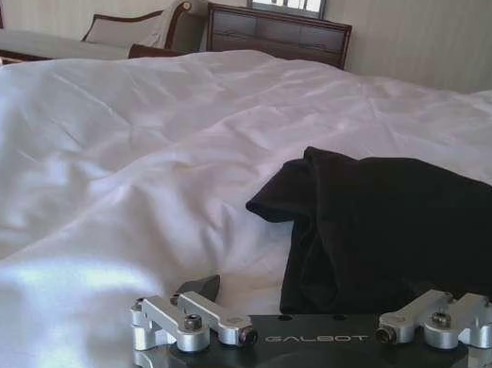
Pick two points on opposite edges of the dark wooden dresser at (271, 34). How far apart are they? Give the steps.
Real span ≈ 112.6 cm
Endpoints: (209, 26), (347, 45)
Apparent span = √((347 − 209)² + (45 − 26)²) = 139 px
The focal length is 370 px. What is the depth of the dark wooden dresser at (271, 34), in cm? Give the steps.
Depth = focal length × real span ÷ apparent span = 370 × 112.6 ÷ 139 = 299.7 cm
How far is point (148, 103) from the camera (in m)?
0.434
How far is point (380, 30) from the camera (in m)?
3.339
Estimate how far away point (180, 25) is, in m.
2.811
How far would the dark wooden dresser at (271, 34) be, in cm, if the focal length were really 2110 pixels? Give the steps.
Depth = focal length × real span ÷ apparent span = 2110 × 112.6 ÷ 139 = 1709.3 cm
